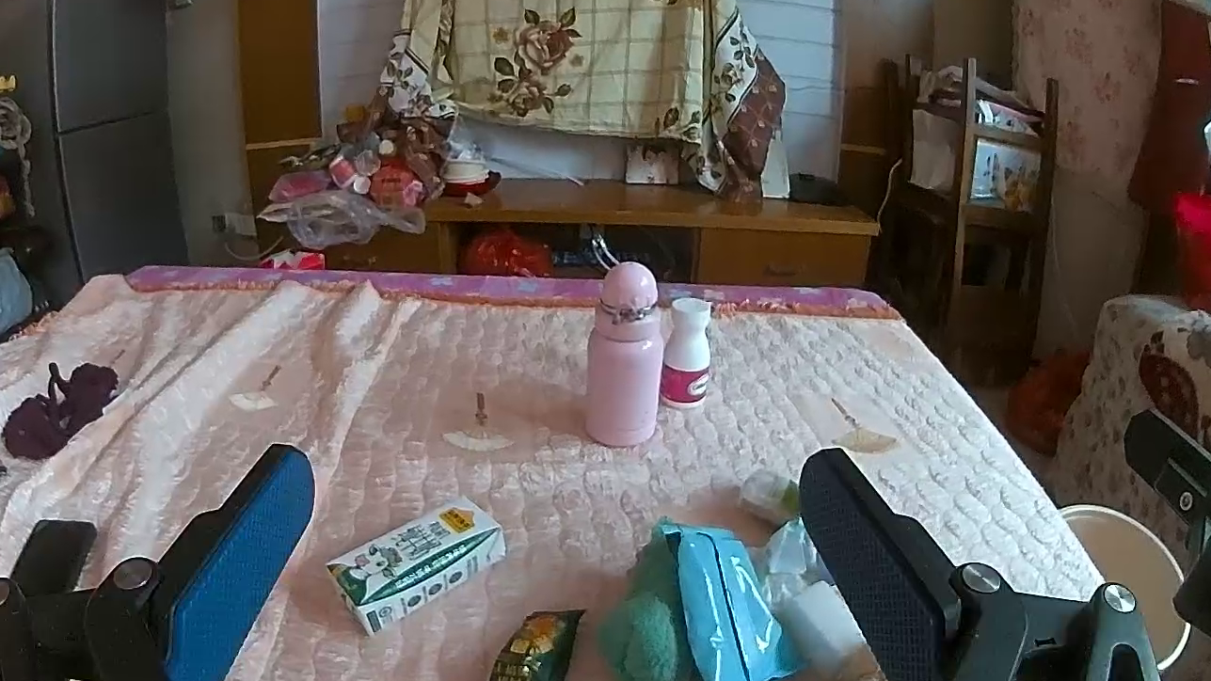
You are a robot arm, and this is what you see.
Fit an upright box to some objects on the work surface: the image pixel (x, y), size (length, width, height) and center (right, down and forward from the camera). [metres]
1. green and white box: [386, 578], [0.115, 0.047, 0.038], [-0.123, 0.162, 0.362] m

